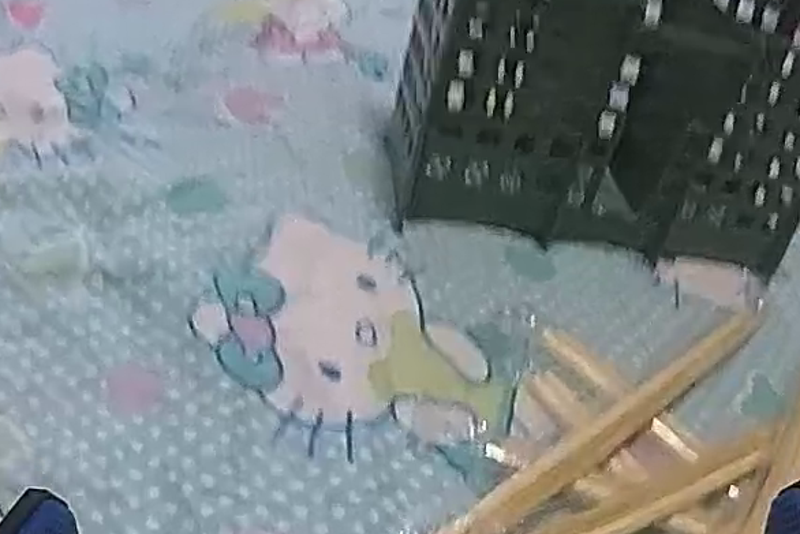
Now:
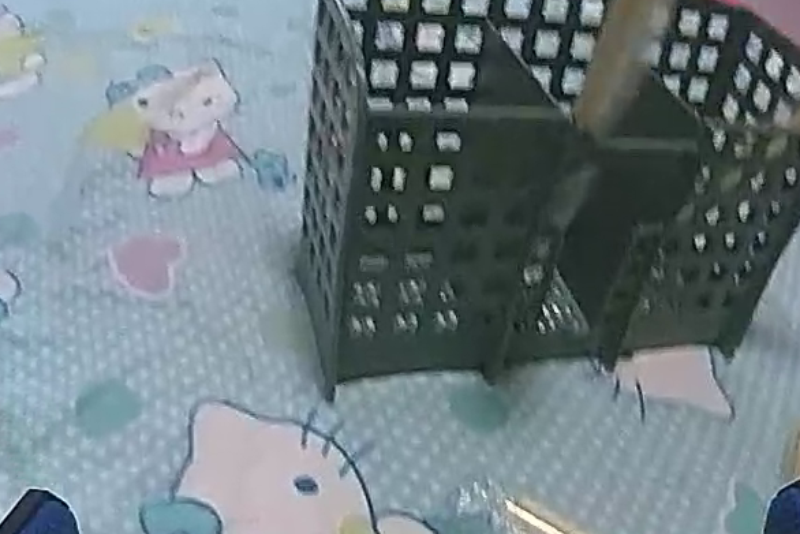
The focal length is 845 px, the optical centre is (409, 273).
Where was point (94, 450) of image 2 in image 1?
[180, 222]
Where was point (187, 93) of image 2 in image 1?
[305, 0]
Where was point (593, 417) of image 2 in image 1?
[631, 293]
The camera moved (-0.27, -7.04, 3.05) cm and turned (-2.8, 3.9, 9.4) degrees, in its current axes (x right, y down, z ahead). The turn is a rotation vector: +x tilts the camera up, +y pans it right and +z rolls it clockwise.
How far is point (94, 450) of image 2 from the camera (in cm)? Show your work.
In image 1: (180, 222)
Lens distortion: too large to triangulate
Estimated depth ~ 24.2 cm
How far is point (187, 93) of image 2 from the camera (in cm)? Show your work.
In image 1: (305, 0)
Lens distortion: too large to triangulate
Estimated depth ~ 41.6 cm
